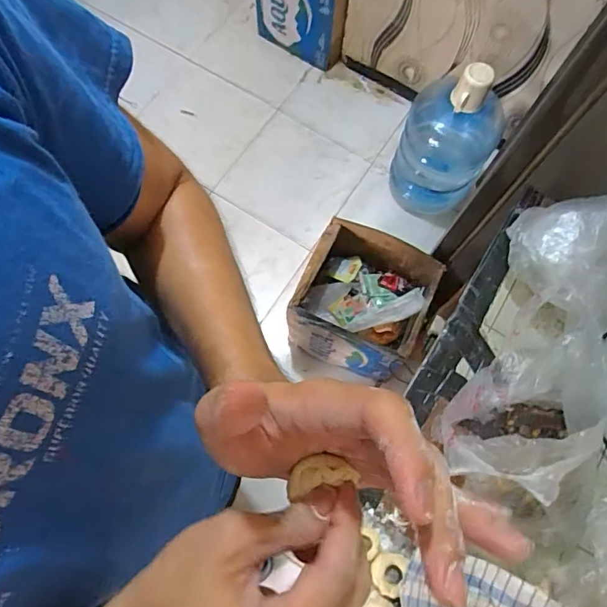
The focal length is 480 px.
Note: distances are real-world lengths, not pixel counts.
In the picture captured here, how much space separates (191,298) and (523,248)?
53.4cm

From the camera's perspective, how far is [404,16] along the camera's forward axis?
4.898 ft

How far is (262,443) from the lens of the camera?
0.218 meters

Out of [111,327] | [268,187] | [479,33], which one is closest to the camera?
[111,327]

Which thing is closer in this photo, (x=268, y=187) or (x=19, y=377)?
(x=19, y=377)

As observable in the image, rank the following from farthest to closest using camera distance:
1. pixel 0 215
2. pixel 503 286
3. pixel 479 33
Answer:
pixel 479 33, pixel 503 286, pixel 0 215

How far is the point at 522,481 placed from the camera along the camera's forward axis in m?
0.475

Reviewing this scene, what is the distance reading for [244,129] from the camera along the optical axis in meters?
1.758

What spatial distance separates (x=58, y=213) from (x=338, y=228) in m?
1.041

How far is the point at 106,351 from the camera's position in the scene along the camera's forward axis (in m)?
0.247

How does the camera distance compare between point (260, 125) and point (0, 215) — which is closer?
point (0, 215)

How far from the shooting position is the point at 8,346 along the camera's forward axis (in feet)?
0.614

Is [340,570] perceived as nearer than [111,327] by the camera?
Yes

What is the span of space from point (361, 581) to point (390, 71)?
5.682 ft

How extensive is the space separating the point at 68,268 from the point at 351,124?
1.653 metres

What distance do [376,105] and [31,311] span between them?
1726 mm

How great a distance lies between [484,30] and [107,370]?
149.0 cm

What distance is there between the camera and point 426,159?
1.379 metres

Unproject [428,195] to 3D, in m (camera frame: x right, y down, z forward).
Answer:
(0.392, -0.336, 1.521)

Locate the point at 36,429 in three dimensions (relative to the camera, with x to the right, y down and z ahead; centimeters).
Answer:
(-11.7, 5.6, 20.9)

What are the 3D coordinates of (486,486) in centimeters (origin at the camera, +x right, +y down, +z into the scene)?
(23.8, 23.9, 62.0)

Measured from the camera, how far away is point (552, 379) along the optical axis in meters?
0.594

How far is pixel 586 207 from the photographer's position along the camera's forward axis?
660 millimetres
